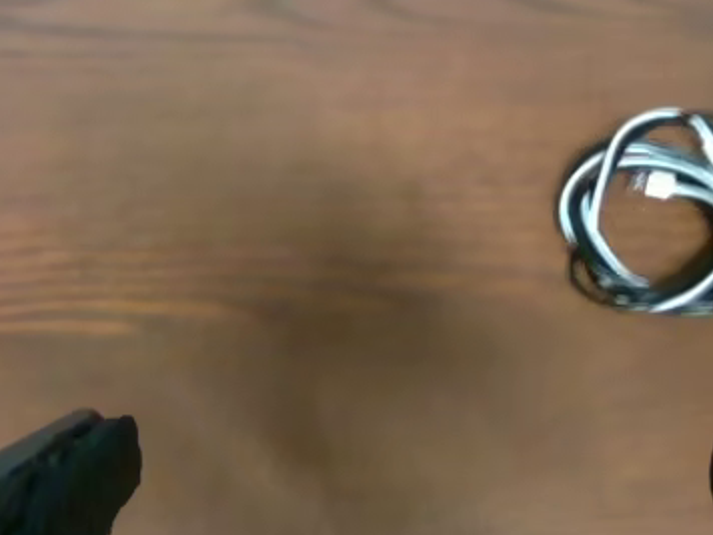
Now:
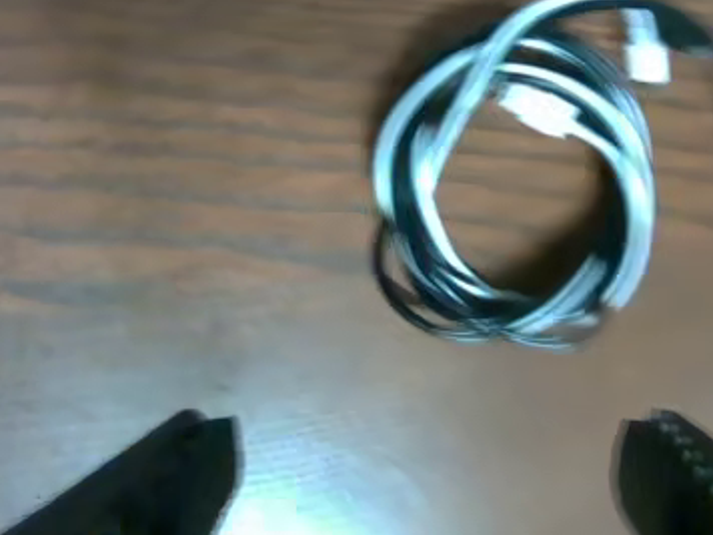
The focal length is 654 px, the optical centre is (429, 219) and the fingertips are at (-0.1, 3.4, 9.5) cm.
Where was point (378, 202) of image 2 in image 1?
[567, 240]
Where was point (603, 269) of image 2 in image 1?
out of view
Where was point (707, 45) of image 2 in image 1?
out of view
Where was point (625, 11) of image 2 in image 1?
[692, 125]
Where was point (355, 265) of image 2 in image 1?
[560, 279]
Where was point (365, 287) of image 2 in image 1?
[570, 293]
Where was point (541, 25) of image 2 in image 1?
[638, 135]
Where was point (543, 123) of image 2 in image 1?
[657, 191]
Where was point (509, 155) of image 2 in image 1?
[644, 214]
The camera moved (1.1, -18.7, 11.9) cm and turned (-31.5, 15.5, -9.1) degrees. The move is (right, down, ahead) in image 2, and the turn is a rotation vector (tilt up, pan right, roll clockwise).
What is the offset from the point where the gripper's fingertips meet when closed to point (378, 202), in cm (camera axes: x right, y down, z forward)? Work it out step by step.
Same point in image 1: (567, 240)
Lens distortion: small
Without the rotation = (567, 240) rotated by (31.5, -15.5, 9.1) degrees = (417, -139)
Parallax in y = -139 − 202 = -341 px
Pixels from centre = -139 − 219 = -358 px
Depth = (focal length × move down − pixels from centre × move ahead) / parallax = (654 × (-18.7) − (-358) × 11.9) / (-341) = (-12229.8 − (-4260.2)) / (-341) = -7969.6 / (-341) = 23.4 cm
Right of the camera = (x − centre x) × depth / focal length = (378 − 429) × 23.4 / 654 = -1.8 cm
Down from the camera = (y − centre y) × depth / focal length = (202 − 219) × 23.4 / 654 = -0.6 cm
From the fingertips = (right, down, depth) − fingertips = (-1.8, -0.6, 23.4) − (-0.1, 3.4, 9.5) = (-1.7, -4.0, 13.9) cm
Between the fingers? no
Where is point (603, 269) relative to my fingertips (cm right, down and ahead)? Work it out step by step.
Same point in image 1: out of view, so can't triangulate
Depth by eye ≈ 25.8 cm
Right of the camera = (x − centre x) × depth / focal length = (603 − 429) × 25.8 / 654 = 6.9 cm
Down from the camera = (y − centre y) × depth / focal length = (269 − 219) × 25.8 / 654 = 2.0 cm
From the fingertips = (right, down, depth) − fingertips = (6.9, 2.0, 25.8) − (-0.1, 3.4, 9.5) = (7.0, -1.4, 16.3) cm
Between the fingers? no
